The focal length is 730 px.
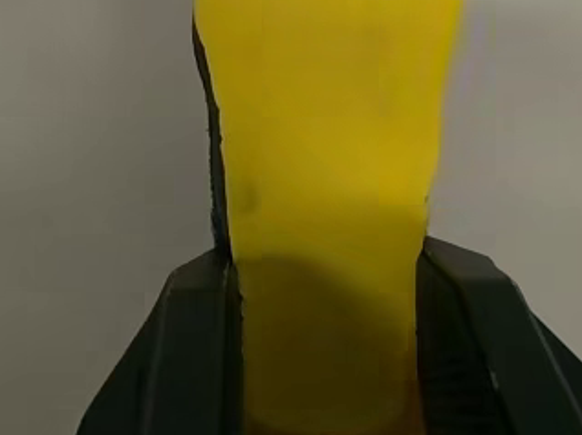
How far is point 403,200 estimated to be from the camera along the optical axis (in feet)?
0.30

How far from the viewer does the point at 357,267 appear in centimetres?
9.1

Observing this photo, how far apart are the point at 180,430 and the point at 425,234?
4.5 cm

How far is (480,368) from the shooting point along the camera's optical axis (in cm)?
7.1

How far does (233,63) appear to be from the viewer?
8.9cm

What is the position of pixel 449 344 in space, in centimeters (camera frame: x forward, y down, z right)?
(8.1, 1.4, 1.7)

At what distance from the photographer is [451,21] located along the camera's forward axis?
0.318 feet

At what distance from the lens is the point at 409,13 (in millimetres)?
94

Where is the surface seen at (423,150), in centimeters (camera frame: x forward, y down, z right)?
(9.5, -0.9, 1.7)

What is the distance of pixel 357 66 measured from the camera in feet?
0.30

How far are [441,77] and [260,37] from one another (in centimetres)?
2.6

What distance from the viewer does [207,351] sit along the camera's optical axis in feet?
0.23

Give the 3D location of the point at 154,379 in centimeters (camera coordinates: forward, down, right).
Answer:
(6.8, 1.5, -1.3)

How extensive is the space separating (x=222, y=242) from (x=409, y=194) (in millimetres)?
25

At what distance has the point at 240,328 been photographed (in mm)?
86

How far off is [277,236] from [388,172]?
0.054 ft

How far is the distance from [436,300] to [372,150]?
2.0cm
